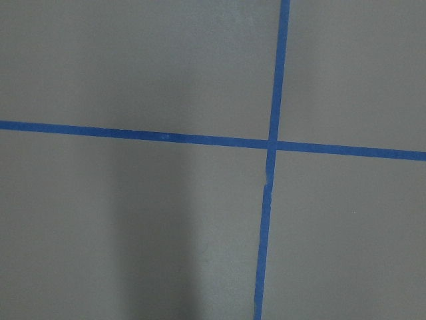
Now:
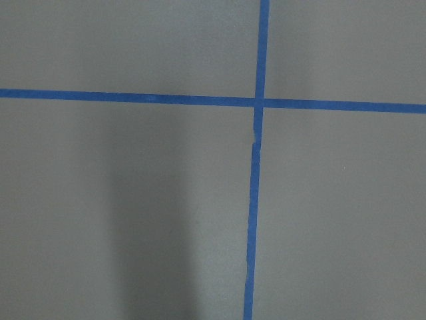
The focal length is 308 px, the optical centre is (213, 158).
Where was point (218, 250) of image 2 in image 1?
[226, 290]
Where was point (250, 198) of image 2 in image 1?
[260, 239]
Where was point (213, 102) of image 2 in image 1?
[226, 142]
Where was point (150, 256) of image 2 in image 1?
[157, 294]
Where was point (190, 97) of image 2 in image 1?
[202, 136]
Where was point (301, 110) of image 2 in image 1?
[313, 153]
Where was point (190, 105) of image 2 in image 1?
[203, 144]
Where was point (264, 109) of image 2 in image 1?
[277, 151]
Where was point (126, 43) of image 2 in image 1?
[140, 80]
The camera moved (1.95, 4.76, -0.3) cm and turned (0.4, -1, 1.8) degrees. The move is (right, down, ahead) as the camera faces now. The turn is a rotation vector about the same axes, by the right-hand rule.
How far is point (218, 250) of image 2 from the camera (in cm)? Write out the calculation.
In image 1: (226, 290)
Lens distortion: small
Corrected for the turn = (226, 290) rotated by (-0.4, 1, -1.8) degrees = (236, 292)
Parallax in y = 292 − 250 = 42 px
Pixels from centre = 292 − 158 = 134 px
Depth = (focal length × move down − pixels from centre × move ahead) / parallax = (308 × 4.76 − 134 × (-0.3)) / 42 = (1466.08 − (-40.2)) / 42 = 1506.28 / 42 = 35.9 cm
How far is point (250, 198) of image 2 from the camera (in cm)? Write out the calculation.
In image 1: (260, 239)
Lens distortion: small
Corrected for the turn = (260, 239) rotated by (-0.4, 1, -1.8) degrees = (268, 240)
Parallax in y = 240 − 198 = 42 px
Pixels from centre = 240 − 158 = 82 px
Depth = (focal length × move down − pixels from centre × move ahead) / parallax = (308 × 4.76 − 82 × (-0.3)) / 42 = (1466.08 − (-24.6)) / 42 = 1490.68 / 42 = 35.5 cm
